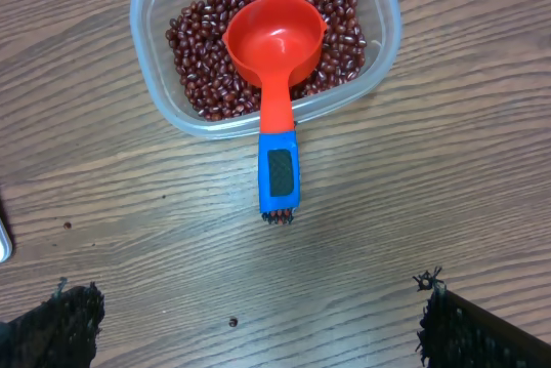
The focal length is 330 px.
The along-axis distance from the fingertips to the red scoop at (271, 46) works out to 19 cm.
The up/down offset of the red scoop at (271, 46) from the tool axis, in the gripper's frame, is 6 cm up.
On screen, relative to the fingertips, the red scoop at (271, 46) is higher.
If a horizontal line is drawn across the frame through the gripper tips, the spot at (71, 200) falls above it.
